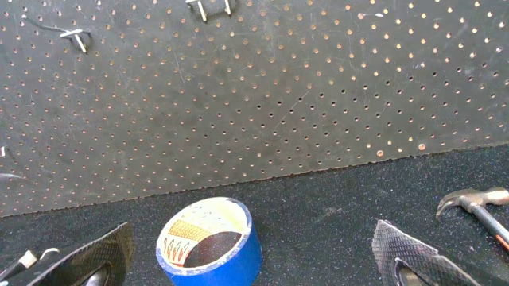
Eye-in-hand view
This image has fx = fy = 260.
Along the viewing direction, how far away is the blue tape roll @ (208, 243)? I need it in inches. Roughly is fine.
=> Approx. 11 in
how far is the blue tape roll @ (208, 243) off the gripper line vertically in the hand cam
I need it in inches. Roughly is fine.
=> Down by 6 in
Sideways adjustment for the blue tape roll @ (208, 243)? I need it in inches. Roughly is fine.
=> Left by 2 in
